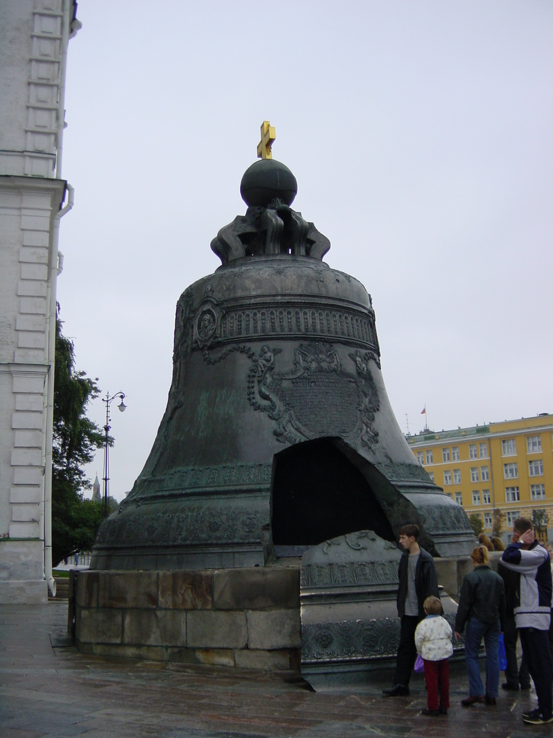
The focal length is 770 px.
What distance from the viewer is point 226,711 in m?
4.18

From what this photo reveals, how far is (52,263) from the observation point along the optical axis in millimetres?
17156

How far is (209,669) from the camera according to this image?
208 inches

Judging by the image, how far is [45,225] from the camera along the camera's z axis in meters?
17.0

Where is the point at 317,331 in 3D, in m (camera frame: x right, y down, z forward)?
(0.35, -0.32, 6.69)

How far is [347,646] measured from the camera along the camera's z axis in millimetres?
4945

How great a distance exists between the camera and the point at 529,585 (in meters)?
4.77

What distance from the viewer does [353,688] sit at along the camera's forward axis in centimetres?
487

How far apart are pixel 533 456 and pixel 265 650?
53.9 meters

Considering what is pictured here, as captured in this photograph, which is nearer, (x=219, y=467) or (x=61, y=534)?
(x=219, y=467)

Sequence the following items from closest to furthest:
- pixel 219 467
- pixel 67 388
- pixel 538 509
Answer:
pixel 219 467
pixel 67 388
pixel 538 509

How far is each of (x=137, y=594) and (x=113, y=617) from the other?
1.16 ft

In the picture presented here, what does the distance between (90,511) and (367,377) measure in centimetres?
2264

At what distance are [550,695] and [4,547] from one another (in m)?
12.5

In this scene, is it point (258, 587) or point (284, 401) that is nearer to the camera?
point (258, 587)

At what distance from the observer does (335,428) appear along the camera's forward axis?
629 centimetres

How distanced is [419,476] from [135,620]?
8.61ft

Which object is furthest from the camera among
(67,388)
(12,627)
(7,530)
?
(67,388)

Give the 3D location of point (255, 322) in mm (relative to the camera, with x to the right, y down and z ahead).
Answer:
(-183, -402, 6668)

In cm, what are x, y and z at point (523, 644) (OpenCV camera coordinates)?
(149, 167, 466)

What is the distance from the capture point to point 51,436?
16.8 metres

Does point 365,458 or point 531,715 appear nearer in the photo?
point 531,715

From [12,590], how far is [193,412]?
368 inches
